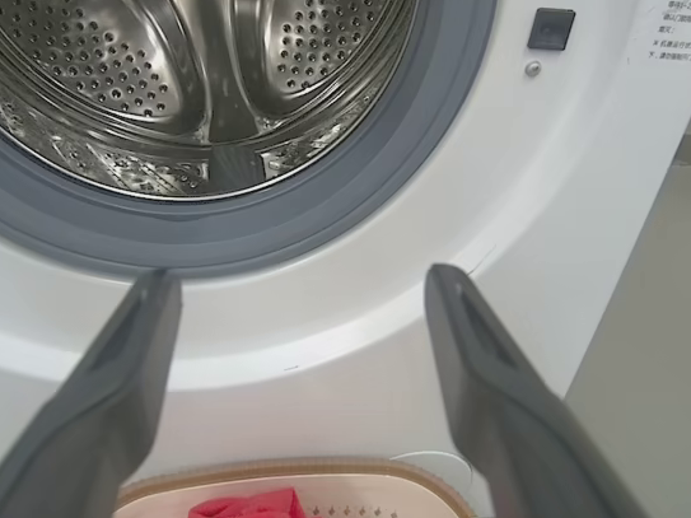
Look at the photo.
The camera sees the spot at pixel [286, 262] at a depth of 41 cm.
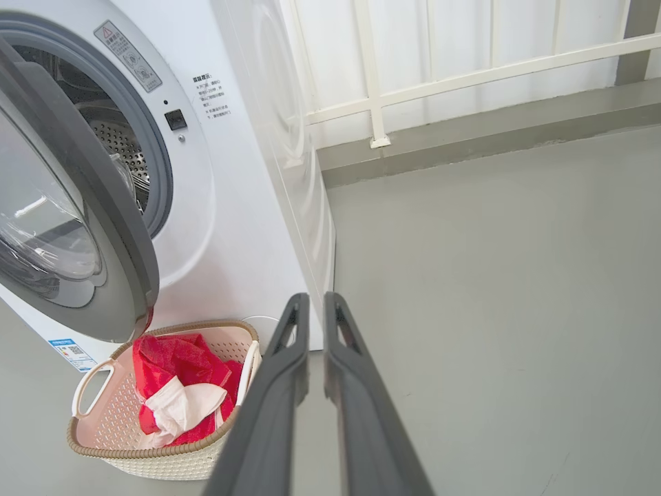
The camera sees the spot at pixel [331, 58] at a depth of 113 cm.
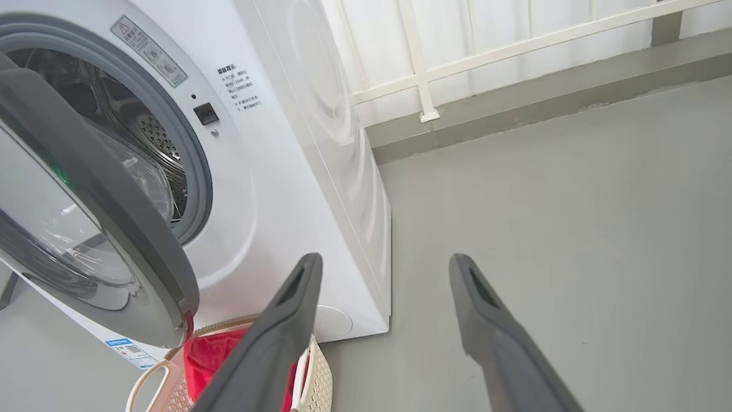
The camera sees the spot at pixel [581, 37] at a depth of 103 cm.
